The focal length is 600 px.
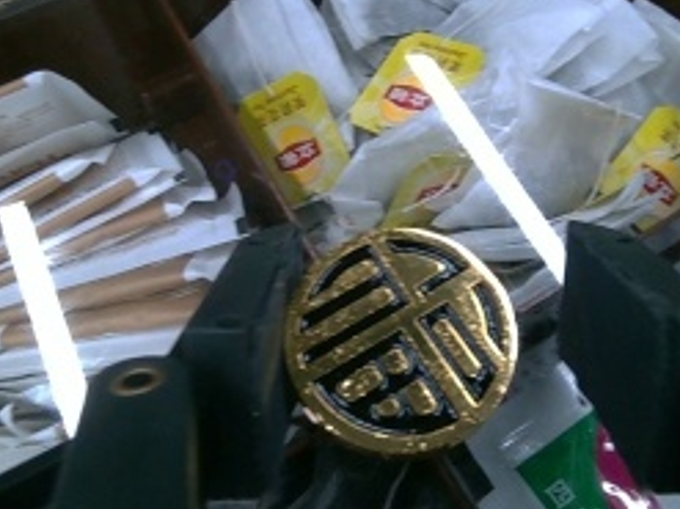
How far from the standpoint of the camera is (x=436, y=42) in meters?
0.15

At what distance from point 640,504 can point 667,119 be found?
0.332 feet

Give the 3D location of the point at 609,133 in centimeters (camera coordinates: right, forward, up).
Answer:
(6.5, 13.8, 2.9)

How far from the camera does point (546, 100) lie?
13.3cm

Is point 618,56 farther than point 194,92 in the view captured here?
No

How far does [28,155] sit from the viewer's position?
15.1 centimetres

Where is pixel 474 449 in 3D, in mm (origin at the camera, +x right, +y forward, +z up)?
(26, 114, -37)

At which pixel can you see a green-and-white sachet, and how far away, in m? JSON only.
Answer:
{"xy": [568, 485], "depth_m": 0.112}

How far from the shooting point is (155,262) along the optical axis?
0.14 meters

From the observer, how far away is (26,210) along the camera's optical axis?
5.94 inches

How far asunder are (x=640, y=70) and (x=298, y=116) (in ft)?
0.29

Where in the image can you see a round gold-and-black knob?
(400, 339)

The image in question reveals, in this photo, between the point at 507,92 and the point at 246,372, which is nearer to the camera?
the point at 246,372

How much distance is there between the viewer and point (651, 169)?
0.15 metres

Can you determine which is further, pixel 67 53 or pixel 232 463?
pixel 67 53

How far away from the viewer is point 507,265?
0.13 metres

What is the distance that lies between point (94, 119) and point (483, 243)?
0.349ft

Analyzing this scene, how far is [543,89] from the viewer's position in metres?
0.13

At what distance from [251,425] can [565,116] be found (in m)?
0.10
